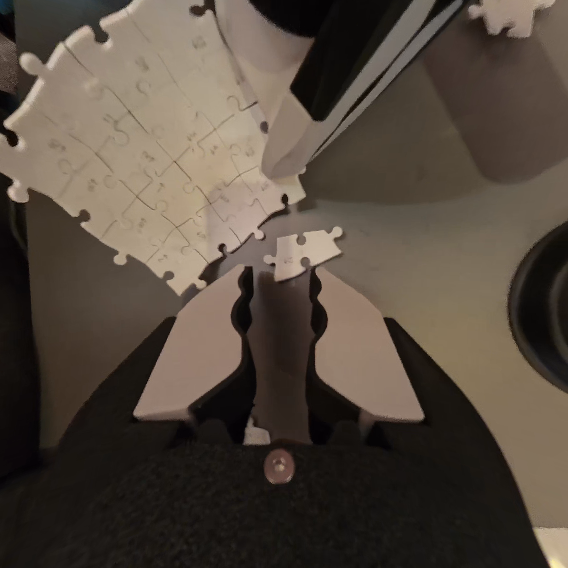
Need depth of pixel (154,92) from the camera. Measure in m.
0.107m, roughly.

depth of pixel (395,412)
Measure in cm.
About 6.2cm from the camera.

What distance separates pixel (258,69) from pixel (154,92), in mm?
Best guess: 46mm.

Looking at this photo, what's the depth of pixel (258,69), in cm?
Maybe 9.5cm.

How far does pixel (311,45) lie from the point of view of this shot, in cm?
7.9cm or so.

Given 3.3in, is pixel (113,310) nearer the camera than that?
No.

